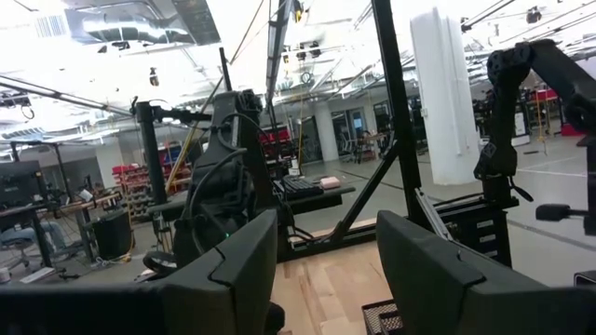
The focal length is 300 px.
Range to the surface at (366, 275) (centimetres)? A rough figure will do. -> about 57 cm
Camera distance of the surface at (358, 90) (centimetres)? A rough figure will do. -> about 463 cm
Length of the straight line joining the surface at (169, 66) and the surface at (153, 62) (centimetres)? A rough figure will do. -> about 20 cm
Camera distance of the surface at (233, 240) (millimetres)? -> about 79 mm
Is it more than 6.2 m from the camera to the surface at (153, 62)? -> no
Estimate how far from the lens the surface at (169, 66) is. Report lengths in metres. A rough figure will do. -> about 4.13 m
